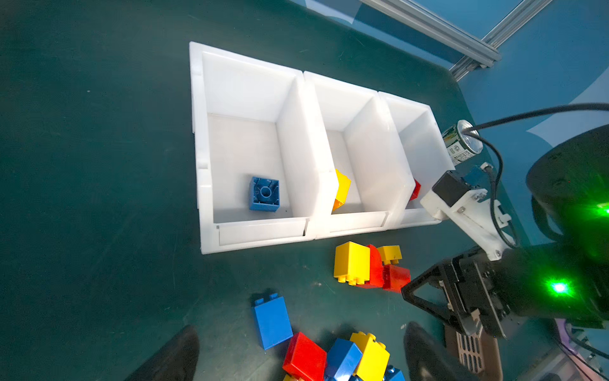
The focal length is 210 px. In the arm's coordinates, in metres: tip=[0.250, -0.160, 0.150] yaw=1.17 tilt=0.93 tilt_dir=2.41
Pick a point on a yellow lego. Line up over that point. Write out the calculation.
Yellow lego: pixel (352, 259)
Spot straight below the gripper: (242, 312)
Error right in the image ≈ 0.117 m
Error up in the image ≈ 0.050 m
Image right, in the arm's axes = (cos(yaw), sin(yaw)) = (cos(1.17), sin(1.17)) = (0.390, 0.921)
Image up, in the arm's axes = (-sin(yaw), cos(yaw)) = (-0.921, 0.390)
Move = error right × image right + error up × image up = 0.117 × (0.390, 0.921) + 0.050 × (-0.921, 0.390) = (0.000, 0.127) m
Goal = tip + move = (0.250, -0.160) + (0.000, 0.127) = (0.250, -0.033) m
Length of the move = √(0.000² + 0.127²) = 0.127 m
Lined up before the move (within 0.02 m)? 0.127 ≥ 0.02, so no
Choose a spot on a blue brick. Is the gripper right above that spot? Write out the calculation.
Blue brick: pixel (271, 316)
Spot straight below the gripper: (242, 312)
Error right in the image ≈ 0.027 m
Error up in the image ≈ -0.004 m
Image right, in the arm's axes = (cos(yaw), sin(yaw)) = (cos(1.17), sin(1.17)) = (0.390, 0.921)
Image up, in the arm's axes = (-sin(yaw), cos(yaw)) = (-0.921, 0.390)
Move = error right × image right + error up × image up = 0.027 × (0.390, 0.921) + (-0.004) × (-0.921, 0.390) = (0.014, 0.023) m
Goal = tip + move = (0.250, -0.160) + (0.014, 0.023) = (0.264, -0.137) m
Length of the move = √(0.014² + 0.023²) = 0.027 m
Lined up (within 0.02 m)? 0.027 ≥ 0.02, so no
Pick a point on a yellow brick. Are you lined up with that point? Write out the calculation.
Yellow brick: pixel (390, 251)
Spot straight below the gripper: (242, 312)
Error right in the image ≈ 0.194 m
Error up in the image ≈ 0.066 m
Image right, in the arm's axes = (cos(yaw), sin(yaw)) = (cos(1.17), sin(1.17)) = (0.390, 0.921)
Image up, in the arm's axes = (-sin(yaw), cos(yaw)) = (-0.921, 0.390)
Move = error right × image right + error up × image up = 0.194 × (0.390, 0.921) + 0.066 × (-0.921, 0.390) = (0.015, 0.204) m
Goal = tip + move = (0.250, -0.160) + (0.015, 0.204) = (0.265, 0.044) m
Length of the move = √(0.015² + 0.204²) = 0.205 m
Lined up (within 0.02 m)? 0.205 ≥ 0.02, so no
